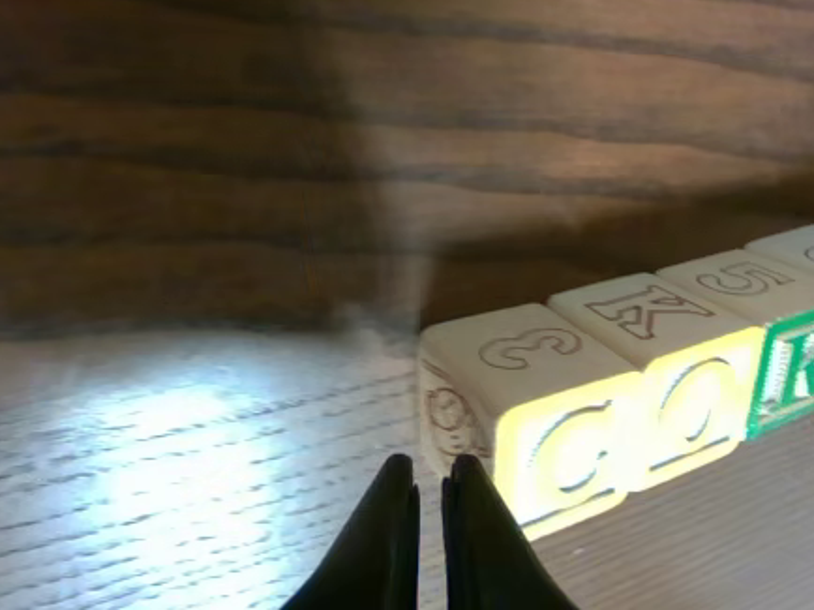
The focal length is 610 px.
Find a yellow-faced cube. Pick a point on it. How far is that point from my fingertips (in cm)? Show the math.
Where the fingertips would meet: at (418, 489), depth ≈ 9.5 cm
Yellow-faced cube: at (685, 340), depth ≈ 11.0 cm
Ahead = object depth - fingertip depth = 11.0 - 9.5 = 1.5 cm
Right of the fingertips ≈ 4.8 cm
Down from the fingertips ≈ -2.1 cm
Straight-line distance = sqrt(ahead^2 + right^2 + down^2) = sqrt(1.5^2 + 4.8^2 + (-2.1)^2) = 5.4 cm
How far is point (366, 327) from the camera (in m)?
0.113
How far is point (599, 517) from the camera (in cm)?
16.6
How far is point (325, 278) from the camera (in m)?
0.106
